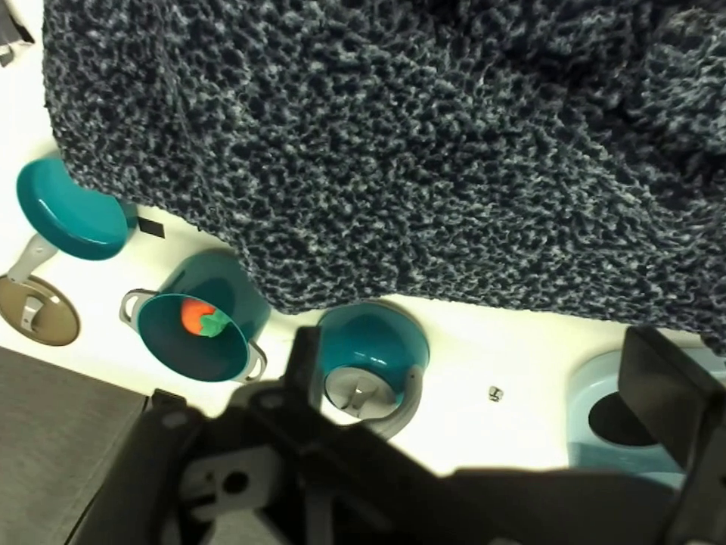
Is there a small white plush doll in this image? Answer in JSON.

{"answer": false}

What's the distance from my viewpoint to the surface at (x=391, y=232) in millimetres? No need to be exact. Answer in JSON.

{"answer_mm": 379}

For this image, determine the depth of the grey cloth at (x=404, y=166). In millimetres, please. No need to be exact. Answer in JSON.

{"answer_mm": 358}

